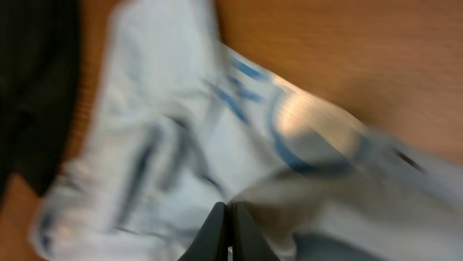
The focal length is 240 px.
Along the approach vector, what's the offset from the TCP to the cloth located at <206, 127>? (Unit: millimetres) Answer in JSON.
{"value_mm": 79}
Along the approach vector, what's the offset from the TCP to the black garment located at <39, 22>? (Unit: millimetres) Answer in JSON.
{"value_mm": 256}
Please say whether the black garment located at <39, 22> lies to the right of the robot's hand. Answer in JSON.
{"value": false}
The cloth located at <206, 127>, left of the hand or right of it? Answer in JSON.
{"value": "left"}
